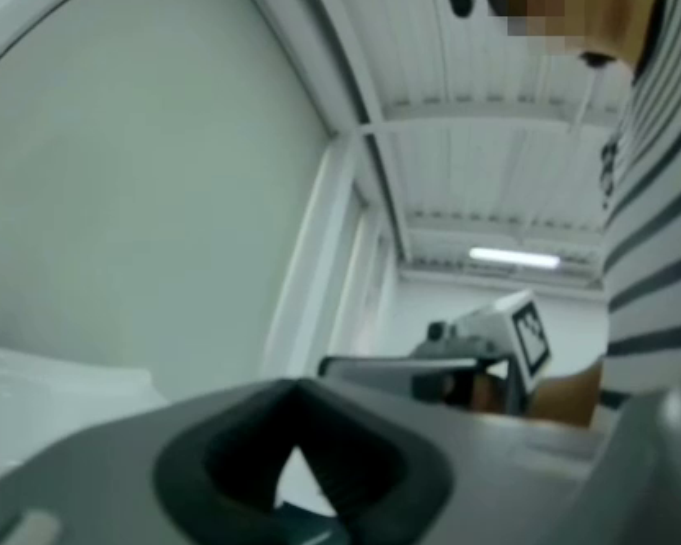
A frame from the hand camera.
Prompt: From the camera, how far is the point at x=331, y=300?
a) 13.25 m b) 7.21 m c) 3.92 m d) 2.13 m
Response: d) 2.13 m

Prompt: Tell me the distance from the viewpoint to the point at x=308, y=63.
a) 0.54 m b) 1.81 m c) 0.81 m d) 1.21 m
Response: d) 1.21 m

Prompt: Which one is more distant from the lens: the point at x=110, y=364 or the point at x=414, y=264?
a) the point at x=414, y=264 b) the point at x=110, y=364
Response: a) the point at x=414, y=264

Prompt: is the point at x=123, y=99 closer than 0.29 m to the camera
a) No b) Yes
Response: a) No

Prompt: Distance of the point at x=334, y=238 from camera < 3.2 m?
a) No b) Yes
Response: b) Yes

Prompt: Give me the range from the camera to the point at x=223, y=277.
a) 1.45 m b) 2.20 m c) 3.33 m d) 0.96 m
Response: d) 0.96 m

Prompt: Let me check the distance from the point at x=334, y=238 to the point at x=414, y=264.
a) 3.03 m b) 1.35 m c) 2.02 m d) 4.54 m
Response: a) 3.03 m

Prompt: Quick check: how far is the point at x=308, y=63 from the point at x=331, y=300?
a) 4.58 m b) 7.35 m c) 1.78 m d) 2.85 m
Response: c) 1.78 m

